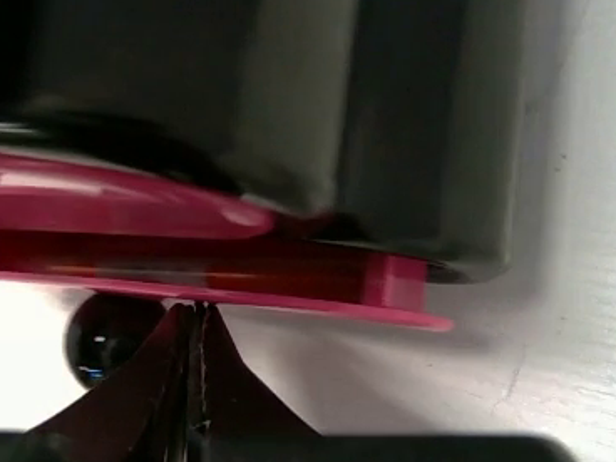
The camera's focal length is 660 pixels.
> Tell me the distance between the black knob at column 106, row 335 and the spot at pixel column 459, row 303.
~8.8 centimetres.
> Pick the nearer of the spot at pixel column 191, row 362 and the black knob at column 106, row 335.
The spot at pixel column 191, row 362.
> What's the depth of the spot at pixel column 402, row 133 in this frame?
~10.7 centimetres.
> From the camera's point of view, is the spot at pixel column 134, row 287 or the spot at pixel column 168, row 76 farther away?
The spot at pixel column 134, row 287.
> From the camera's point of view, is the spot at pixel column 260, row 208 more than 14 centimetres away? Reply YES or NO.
NO.
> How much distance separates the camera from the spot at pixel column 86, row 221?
~12.5 centimetres.
